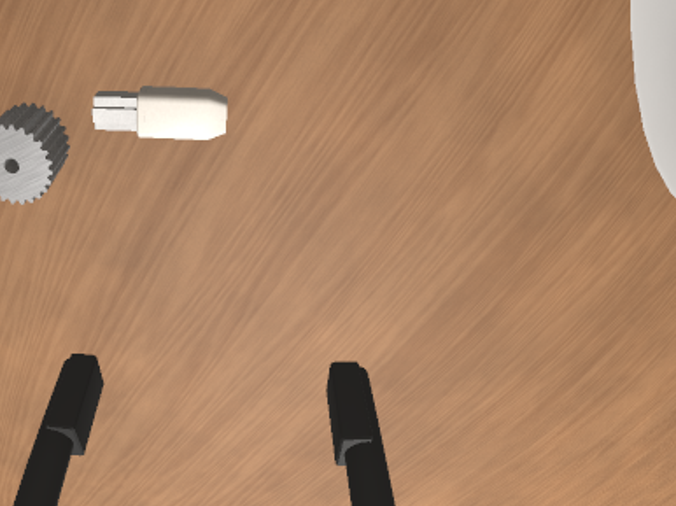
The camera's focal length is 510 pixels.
what is distance of the surface at x=214, y=340 to the camera
Tell me briefly.
Answer:
Around 227 millimetres.
Estimate how far from the lens the plug at x=161, y=112 is. Tell me briefly.
Answer:
Somewhere near 150 millimetres.
When you look at this picture and think about how far things are from the camera, which would you say is nearer, the gear at x=25, y=144 or the surface at x=415, y=267? Tell me briefly.
Answer:
The gear at x=25, y=144, by the look of it.
Tell me how far into the scene the surface at x=324, y=300 sits, measured from the camera. Tell me briefly.
Answer:
Looks like 224 millimetres.
Is the surface at x=174, y=67 or the surface at x=205, y=422 the nearer one? Tell me briefly.
Answer:
The surface at x=174, y=67 is nearer.
The surface at x=415, y=267 from the surface at x=324, y=300, distance? Tell me briefly.
Answer:
Estimated: 42 millimetres.
